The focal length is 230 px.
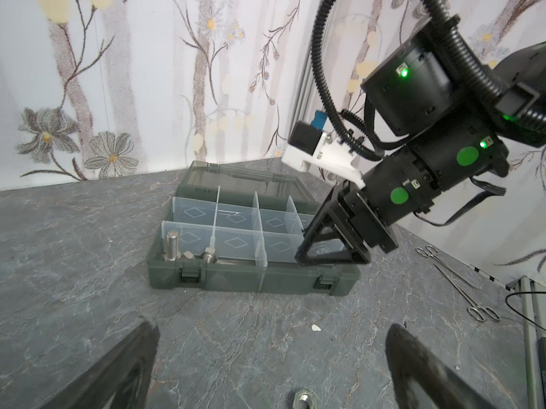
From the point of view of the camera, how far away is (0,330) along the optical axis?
219mm

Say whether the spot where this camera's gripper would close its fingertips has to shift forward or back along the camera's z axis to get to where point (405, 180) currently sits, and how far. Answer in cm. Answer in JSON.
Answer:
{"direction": "forward", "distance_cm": 10.5}

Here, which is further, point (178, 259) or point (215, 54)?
point (215, 54)

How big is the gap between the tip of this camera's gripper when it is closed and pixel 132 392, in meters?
0.053

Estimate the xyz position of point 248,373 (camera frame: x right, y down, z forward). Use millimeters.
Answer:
(-26, 166, 242)

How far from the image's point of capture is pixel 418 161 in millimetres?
200

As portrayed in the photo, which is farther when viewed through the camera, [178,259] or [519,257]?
[519,257]

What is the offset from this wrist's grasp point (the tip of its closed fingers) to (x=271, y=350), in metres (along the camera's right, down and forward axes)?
(0.000, 0.109, 0.170)

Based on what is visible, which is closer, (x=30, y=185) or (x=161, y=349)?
(x=161, y=349)

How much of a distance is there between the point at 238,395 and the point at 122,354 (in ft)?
0.641

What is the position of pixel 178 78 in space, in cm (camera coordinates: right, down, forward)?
(-22.0, -27.6, 52.7)

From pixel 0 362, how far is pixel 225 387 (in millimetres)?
200

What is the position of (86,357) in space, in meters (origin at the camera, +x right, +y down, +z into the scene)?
(-0.179, 0.137, 0.218)

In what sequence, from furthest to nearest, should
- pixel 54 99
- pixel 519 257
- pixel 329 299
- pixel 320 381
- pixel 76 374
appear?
1. pixel 519 257
2. pixel 54 99
3. pixel 329 299
4. pixel 320 381
5. pixel 76 374

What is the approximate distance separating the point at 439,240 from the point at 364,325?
0.456 m

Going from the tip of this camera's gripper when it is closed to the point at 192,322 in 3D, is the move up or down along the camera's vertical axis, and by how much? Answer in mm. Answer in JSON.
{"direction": "down", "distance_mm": 81}

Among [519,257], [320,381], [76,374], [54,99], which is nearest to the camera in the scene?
[76,374]

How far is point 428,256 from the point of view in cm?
51.5

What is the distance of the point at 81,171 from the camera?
0.465 m

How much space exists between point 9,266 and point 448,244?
2.829ft

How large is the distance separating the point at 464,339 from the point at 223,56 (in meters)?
0.724

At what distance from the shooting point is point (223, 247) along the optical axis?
1.145 ft

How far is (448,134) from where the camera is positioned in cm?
18.5

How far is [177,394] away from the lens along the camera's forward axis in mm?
213

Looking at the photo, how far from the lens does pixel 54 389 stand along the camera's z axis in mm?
195

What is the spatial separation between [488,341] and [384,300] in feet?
0.522

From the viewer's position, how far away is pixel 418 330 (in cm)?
34.1
